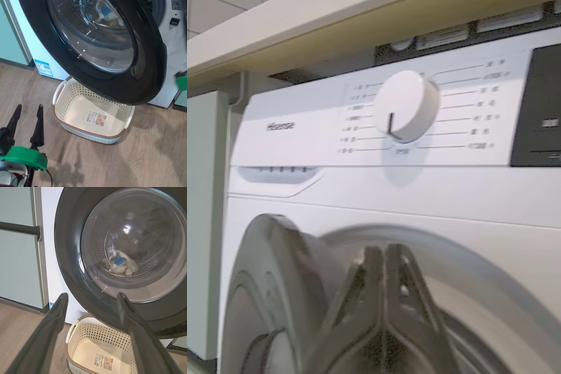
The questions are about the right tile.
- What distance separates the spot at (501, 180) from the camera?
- Looks like 31.2 cm.
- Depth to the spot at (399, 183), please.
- Maybe 38.2 cm.
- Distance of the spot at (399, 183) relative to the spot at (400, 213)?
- It comes to 2.7 cm.
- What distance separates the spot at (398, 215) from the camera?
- About 37.4 cm from the camera.
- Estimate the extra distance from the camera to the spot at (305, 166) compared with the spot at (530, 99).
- The spot at (305, 166) sits 15.7 cm further back.
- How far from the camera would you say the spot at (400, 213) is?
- Around 37.4 cm.
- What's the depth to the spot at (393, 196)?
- 38.3 cm, roughly.
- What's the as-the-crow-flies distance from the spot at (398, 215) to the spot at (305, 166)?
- Straight line: 13.5 cm.
